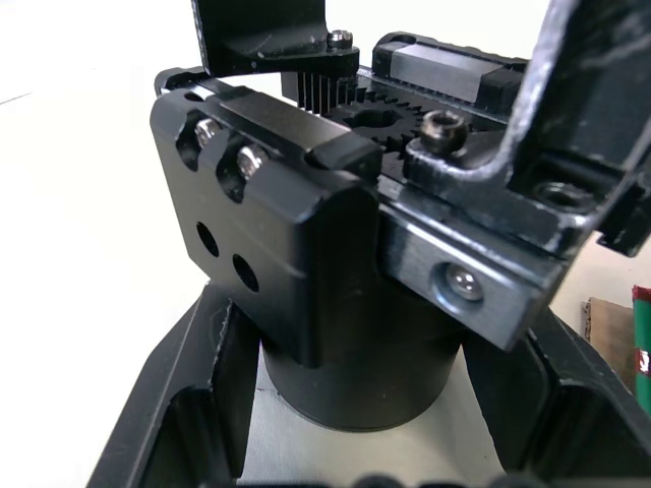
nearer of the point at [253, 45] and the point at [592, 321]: the point at [253, 45]
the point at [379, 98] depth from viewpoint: 0.073 m
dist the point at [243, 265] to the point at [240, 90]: 0.030 m
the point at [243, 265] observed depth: 0.061 m
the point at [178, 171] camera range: 0.063 m
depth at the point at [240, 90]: 0.068 m
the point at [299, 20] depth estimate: 0.074 m
